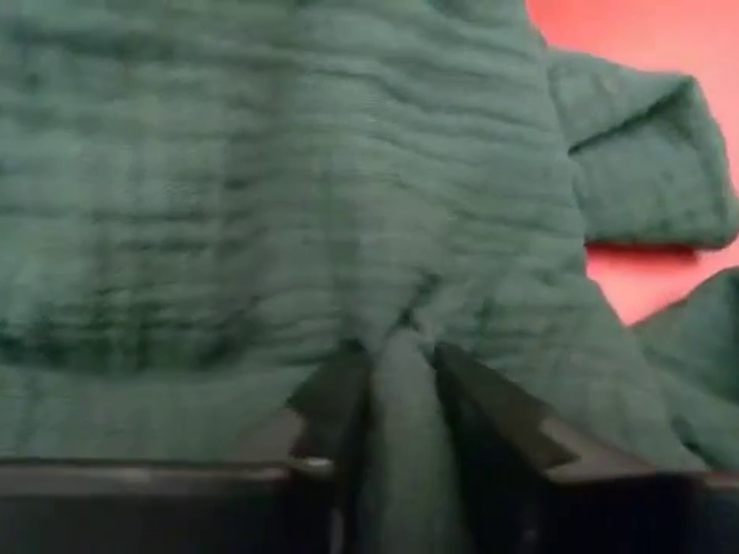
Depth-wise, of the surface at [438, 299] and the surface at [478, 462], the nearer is the surface at [478, 462].
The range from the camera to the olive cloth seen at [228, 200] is 11.1 cm.
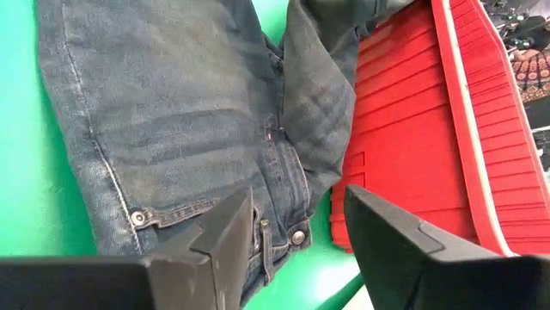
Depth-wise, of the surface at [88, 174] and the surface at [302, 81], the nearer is the surface at [88, 174].
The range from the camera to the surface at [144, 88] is 23.7 cm.
